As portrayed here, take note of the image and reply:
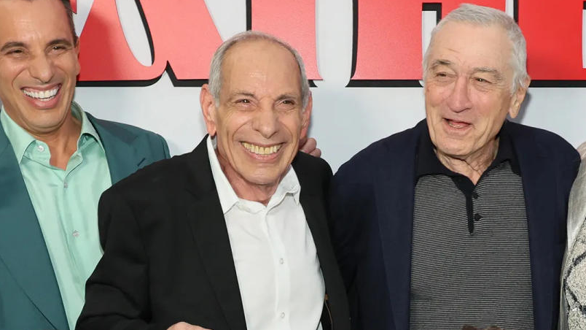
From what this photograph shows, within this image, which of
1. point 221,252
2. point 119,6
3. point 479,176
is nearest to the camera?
point 221,252

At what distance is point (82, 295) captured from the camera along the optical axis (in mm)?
2621

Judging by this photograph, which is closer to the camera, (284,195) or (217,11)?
(284,195)

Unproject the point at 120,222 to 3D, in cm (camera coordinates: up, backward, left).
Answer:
(-16, -223, 47)

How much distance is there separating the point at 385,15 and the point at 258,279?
1.45 metres

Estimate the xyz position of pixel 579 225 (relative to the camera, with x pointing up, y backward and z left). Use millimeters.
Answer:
(-183, -2525, -873)

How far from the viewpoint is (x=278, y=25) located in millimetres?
3305

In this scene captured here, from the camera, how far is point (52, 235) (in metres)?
2.62

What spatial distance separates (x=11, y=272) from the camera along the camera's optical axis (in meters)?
2.49

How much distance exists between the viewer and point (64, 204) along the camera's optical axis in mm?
2660

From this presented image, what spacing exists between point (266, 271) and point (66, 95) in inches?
36.5

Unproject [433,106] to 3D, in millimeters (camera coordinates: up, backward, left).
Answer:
(187, -2617, -446)

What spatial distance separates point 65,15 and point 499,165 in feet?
4.94

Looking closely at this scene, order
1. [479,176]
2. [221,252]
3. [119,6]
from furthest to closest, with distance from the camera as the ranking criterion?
[119,6], [479,176], [221,252]

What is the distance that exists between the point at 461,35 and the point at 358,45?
32.4 inches

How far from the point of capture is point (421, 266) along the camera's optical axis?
8.33 ft

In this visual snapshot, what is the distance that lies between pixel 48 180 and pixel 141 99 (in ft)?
2.41

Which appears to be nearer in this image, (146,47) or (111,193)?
(111,193)

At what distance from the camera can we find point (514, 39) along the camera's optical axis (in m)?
2.57

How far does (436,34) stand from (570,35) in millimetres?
1015

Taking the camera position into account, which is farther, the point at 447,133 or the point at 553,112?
the point at 553,112

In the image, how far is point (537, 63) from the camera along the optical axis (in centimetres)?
339

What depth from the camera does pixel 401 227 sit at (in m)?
2.53
